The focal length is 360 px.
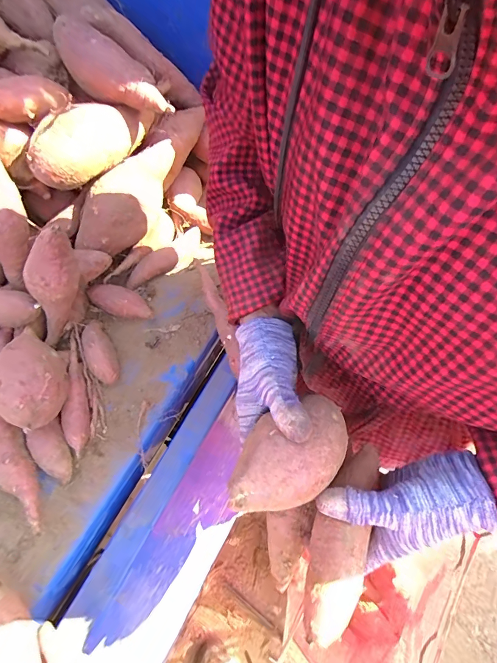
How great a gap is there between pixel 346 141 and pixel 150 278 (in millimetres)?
429

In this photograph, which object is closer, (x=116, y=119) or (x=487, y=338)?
(x=487, y=338)

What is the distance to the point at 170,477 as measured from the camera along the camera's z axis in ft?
1.450

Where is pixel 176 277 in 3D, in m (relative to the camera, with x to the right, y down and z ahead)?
(-0.115, -0.086, 0.575)

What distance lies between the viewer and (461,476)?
275 mm

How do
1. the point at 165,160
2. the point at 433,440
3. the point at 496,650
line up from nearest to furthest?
the point at 433,440
the point at 165,160
the point at 496,650

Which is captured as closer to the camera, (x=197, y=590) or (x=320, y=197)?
(x=320, y=197)

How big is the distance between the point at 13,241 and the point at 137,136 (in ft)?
0.693

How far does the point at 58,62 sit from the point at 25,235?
235 millimetres

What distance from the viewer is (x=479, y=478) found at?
26.5 centimetres

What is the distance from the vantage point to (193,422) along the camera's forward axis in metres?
0.475

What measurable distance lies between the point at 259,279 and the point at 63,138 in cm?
30.1

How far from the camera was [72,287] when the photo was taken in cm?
43.9

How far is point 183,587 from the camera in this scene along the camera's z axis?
65.4cm

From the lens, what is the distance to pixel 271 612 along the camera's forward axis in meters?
1.087

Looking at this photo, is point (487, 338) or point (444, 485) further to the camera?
point (444, 485)

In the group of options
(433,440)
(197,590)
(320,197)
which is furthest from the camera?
(197,590)

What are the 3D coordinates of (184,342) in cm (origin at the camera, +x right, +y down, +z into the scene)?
(-9.2, 1.5, 51.6)

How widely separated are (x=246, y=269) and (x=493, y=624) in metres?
1.373

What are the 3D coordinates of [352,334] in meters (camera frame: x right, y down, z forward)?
(0.074, 0.002, 0.256)

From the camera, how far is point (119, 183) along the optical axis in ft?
1.627

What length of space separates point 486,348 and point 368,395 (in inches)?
8.80

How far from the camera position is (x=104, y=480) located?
0.434 metres
